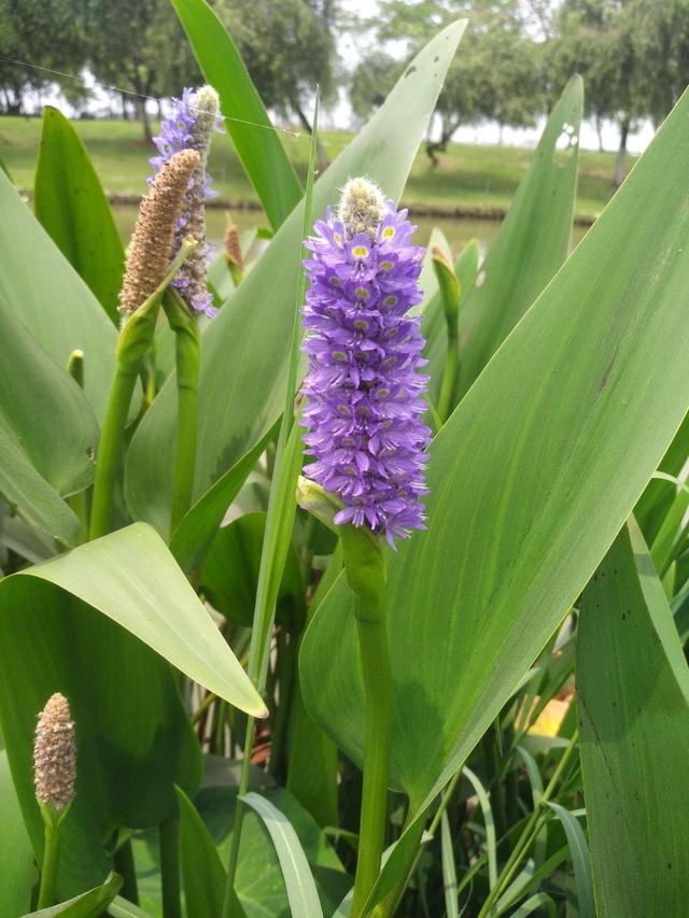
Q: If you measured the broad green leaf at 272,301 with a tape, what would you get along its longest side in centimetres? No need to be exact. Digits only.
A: 23
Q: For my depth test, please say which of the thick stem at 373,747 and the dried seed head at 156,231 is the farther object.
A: dried seed head
